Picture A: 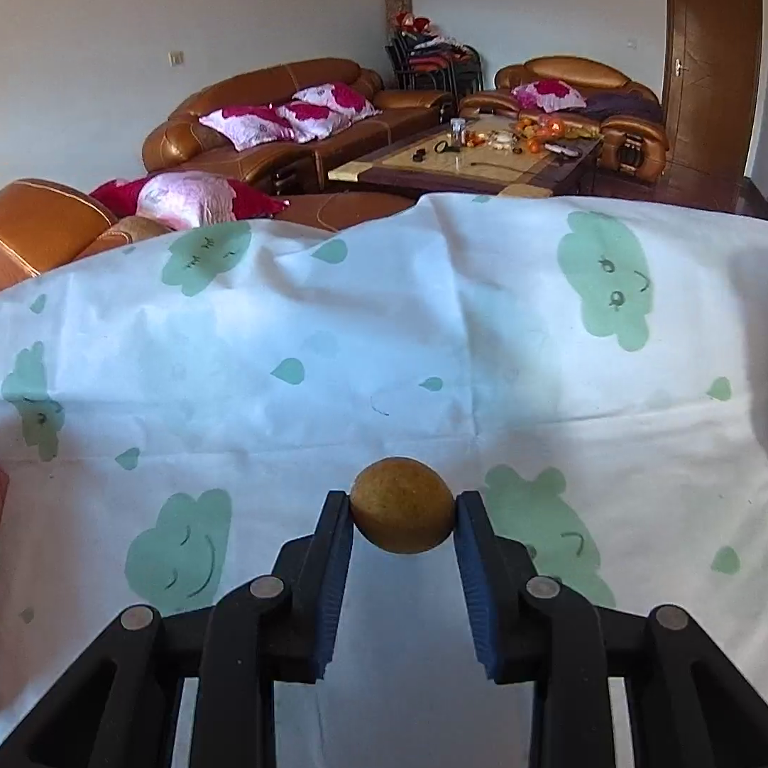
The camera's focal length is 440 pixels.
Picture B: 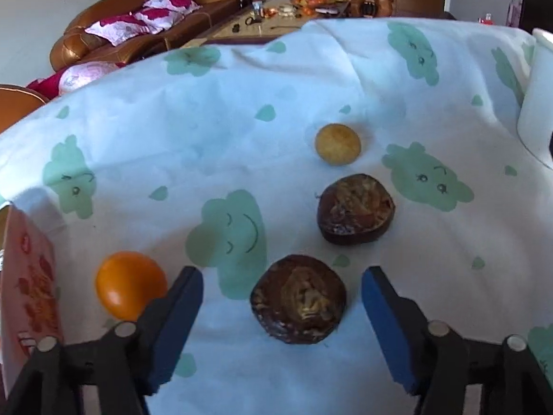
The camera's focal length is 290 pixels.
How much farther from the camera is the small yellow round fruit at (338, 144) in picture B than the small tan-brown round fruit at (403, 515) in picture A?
63 mm
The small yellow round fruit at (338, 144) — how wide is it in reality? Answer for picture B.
Roughly 29 mm
